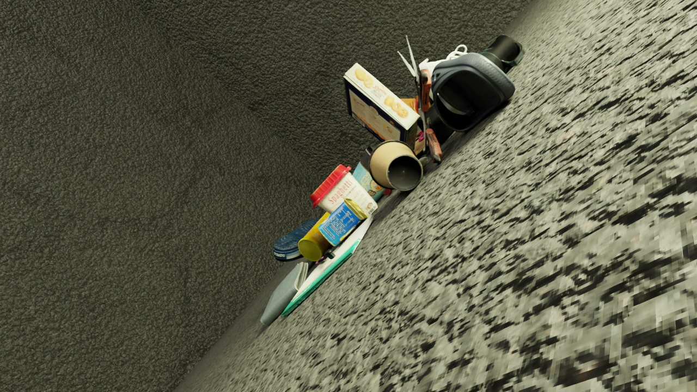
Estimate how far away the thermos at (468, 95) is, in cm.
97.9
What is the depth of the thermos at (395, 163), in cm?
88.2
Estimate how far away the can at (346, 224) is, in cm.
101.2
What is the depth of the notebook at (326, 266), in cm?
94.4
